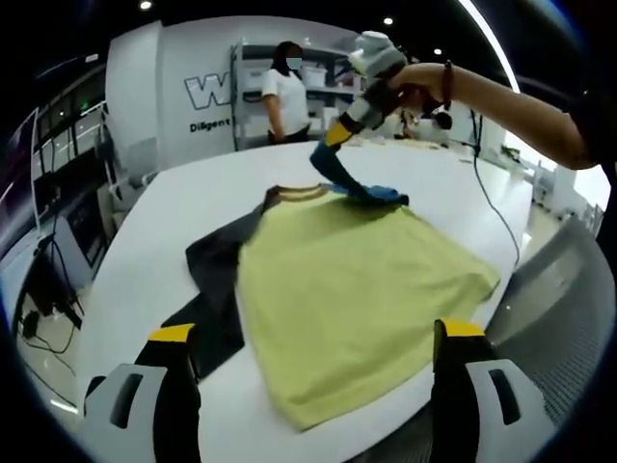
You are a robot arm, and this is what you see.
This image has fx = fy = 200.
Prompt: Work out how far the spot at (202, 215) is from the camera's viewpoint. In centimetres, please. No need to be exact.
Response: 39 cm

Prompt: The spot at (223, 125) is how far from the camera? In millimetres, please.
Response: 2185 mm

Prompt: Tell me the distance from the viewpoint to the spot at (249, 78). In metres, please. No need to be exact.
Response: 1.63 m

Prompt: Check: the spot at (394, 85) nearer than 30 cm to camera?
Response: yes

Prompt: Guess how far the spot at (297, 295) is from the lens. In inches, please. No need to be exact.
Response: 9 in

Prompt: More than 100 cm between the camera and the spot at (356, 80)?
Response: yes

